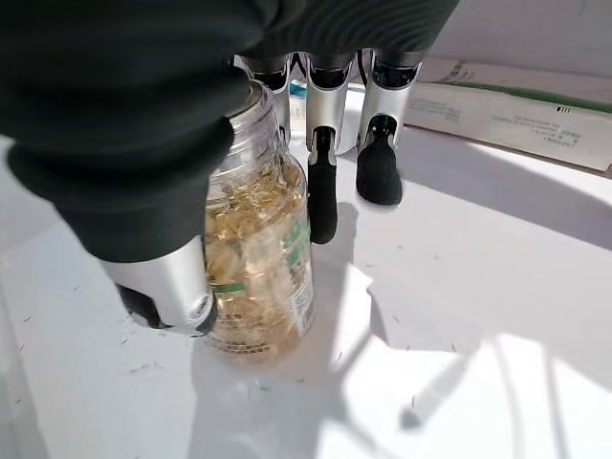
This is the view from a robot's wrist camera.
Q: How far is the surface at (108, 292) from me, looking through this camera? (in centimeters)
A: That's 18.6 centimeters.
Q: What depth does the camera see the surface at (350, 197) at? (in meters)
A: About 0.203 meters.
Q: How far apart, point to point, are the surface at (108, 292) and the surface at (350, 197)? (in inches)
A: The distance is about 6.6 inches.
